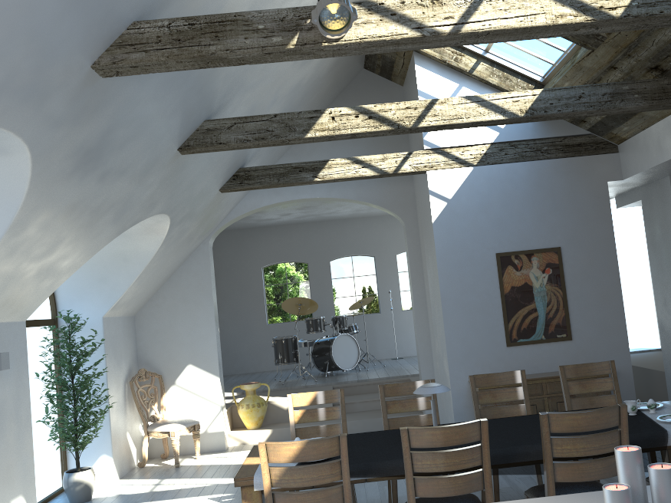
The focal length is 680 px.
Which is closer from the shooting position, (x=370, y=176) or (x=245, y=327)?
(x=370, y=176)

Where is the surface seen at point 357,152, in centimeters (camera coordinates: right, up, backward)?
(29, 130, -897)

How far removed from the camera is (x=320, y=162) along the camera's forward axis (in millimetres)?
7690

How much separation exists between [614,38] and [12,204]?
15.7 ft

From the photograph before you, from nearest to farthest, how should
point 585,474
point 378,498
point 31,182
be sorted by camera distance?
point 585,474, point 31,182, point 378,498

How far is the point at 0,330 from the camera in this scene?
5338mm

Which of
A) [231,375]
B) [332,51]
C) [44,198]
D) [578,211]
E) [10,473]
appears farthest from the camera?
[231,375]

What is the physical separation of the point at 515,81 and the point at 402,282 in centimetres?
698

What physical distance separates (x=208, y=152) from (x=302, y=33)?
9.44 ft

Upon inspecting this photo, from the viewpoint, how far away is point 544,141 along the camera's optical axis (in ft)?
25.2

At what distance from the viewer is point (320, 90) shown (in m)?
8.08

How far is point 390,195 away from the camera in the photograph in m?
8.92

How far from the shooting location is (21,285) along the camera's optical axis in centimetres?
515

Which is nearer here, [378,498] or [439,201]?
[378,498]

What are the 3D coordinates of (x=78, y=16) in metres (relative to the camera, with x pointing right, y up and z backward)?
(-1.24, 1.14, -3.32)

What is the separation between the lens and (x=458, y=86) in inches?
305

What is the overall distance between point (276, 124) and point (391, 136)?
3.53 m

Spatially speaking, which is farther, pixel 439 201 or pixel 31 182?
pixel 439 201

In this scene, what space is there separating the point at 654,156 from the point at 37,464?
6955 mm

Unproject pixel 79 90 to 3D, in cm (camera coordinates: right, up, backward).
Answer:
(-142, 89, -382)

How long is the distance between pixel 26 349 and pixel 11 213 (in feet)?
6.19

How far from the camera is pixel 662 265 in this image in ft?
26.2

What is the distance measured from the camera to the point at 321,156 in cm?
897
